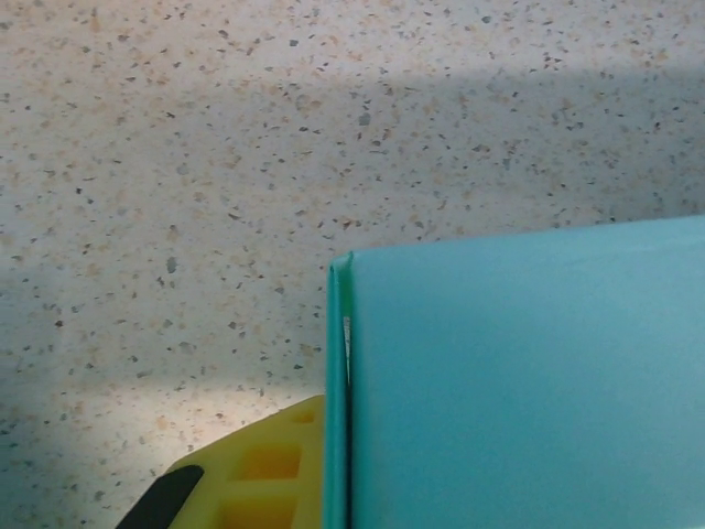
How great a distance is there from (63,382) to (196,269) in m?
0.06

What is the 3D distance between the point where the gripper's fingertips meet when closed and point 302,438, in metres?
0.03

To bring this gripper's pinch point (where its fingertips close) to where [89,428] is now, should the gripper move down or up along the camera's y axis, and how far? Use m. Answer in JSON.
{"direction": "down", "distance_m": 0.020}

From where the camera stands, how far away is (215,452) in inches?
2.60

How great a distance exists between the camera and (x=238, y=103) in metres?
0.15

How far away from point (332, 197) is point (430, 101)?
0.05m

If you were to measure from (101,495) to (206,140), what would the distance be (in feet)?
0.40

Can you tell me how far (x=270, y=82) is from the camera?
15.5cm

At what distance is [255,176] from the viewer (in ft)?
0.50

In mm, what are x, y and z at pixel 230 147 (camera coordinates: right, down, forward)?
(-43, -41, 152)

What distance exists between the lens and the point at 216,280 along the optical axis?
0.15m

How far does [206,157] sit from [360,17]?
3.07 inches

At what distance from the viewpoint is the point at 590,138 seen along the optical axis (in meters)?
0.16

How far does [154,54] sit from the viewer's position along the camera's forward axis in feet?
0.50

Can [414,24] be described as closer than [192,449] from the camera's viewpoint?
No

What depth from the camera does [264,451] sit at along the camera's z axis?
6.9 cm

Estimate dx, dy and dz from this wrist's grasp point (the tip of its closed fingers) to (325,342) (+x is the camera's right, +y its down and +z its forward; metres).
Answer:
(-0.010, -0.008, 0.054)

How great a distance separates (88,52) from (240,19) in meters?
0.06

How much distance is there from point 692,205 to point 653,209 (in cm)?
1.6

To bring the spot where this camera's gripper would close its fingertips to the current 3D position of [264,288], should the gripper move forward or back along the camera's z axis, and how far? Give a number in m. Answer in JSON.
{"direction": "forward", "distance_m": 0.054}

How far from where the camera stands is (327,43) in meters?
0.16

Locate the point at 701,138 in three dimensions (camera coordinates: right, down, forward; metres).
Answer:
(0.134, -0.048, 0.163)

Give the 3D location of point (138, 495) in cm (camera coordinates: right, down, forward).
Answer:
(-7.0, 7.5, 13.8)
